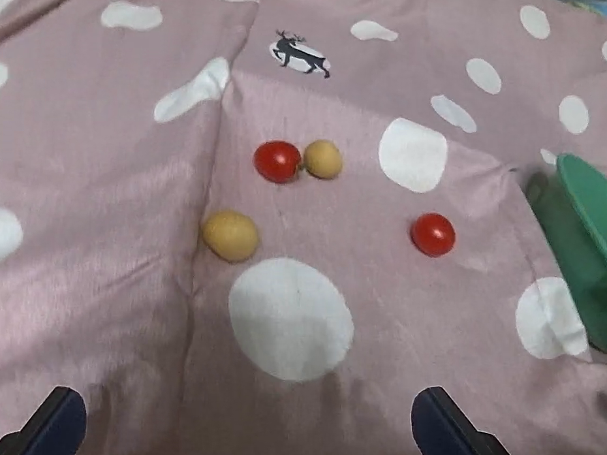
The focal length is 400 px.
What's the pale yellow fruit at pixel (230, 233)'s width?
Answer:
Approx. 3.0 centimeters.
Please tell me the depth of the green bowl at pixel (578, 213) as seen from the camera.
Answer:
Approx. 22.7 centimeters.
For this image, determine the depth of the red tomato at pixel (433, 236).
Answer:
Approx. 24.6 centimeters.
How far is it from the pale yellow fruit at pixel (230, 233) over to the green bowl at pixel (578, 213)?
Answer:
Approx. 26.0 centimeters.
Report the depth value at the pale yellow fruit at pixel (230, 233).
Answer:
Approx. 19.9 centimeters.
